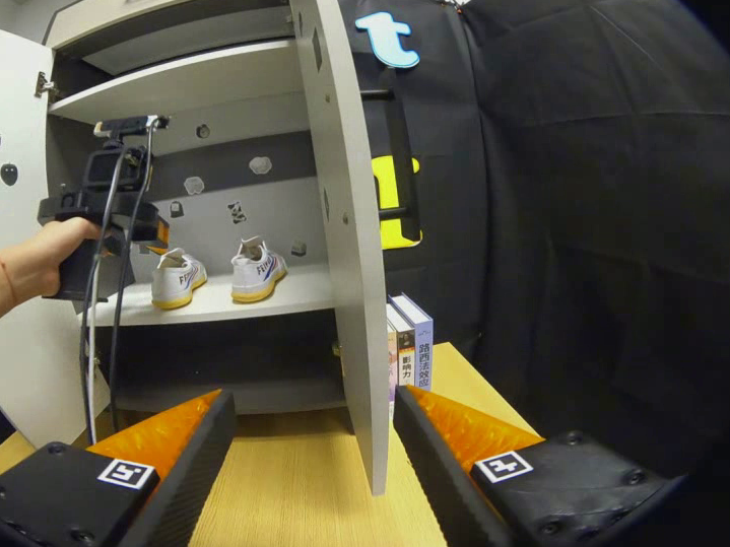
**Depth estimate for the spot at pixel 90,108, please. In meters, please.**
0.350 meters

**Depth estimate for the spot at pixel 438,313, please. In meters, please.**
1.114 meters

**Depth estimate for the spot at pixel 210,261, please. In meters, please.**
0.684 meters

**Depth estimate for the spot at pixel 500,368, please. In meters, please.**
1.074 meters

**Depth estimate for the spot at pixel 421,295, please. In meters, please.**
1.073 meters

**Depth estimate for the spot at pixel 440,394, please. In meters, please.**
0.720 meters

